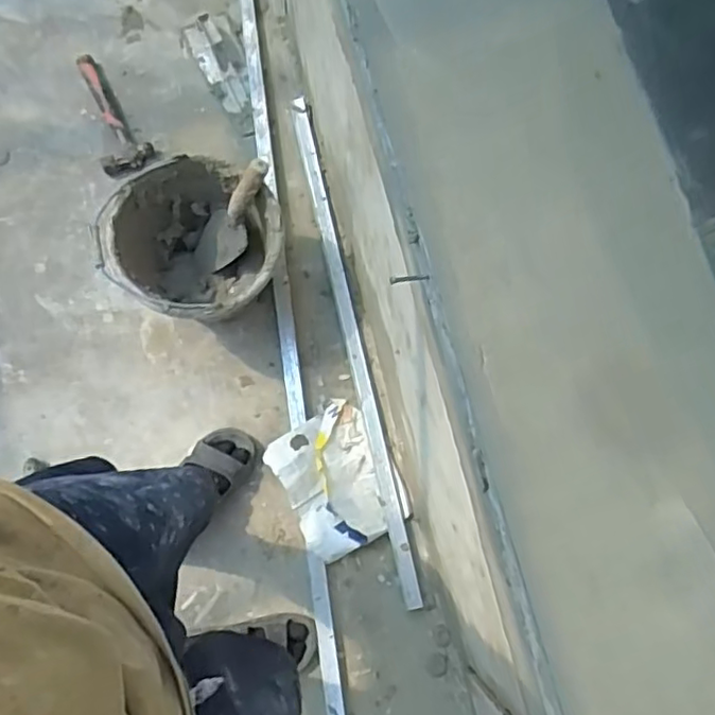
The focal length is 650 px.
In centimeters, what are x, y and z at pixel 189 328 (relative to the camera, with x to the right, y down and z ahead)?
(-32.4, -5.6, 125.8)

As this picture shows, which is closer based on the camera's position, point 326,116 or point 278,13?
point 326,116

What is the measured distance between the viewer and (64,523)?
0.449 m

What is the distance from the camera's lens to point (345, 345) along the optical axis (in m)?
1.233

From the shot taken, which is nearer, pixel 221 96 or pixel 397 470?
pixel 397 470

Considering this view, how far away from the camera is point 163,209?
47.26 inches

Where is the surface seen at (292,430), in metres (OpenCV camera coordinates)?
(-0.119, 0.133, 1.192)

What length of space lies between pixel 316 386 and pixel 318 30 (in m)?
0.619

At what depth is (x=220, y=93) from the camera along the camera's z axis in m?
1.348

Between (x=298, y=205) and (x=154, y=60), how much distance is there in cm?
44.2

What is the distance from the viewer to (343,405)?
1.219 meters

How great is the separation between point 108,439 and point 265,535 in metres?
0.341

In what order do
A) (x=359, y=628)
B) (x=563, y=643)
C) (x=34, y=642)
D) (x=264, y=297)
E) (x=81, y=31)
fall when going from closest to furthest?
(x=34, y=642), (x=563, y=643), (x=359, y=628), (x=264, y=297), (x=81, y=31)

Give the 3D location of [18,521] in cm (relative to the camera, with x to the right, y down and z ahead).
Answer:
(-22.2, 10.7, 42.7)

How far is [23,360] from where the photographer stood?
1233mm

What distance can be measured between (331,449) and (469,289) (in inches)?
28.95

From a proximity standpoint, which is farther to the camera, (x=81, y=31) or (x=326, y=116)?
(x=81, y=31)

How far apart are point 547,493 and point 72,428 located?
993mm

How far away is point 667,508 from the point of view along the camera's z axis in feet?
1.497

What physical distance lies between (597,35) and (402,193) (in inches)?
8.33

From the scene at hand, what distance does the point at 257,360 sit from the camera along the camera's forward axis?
1242 mm

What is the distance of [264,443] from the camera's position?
1.217 metres

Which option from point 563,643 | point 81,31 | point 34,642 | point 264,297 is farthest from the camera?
point 81,31
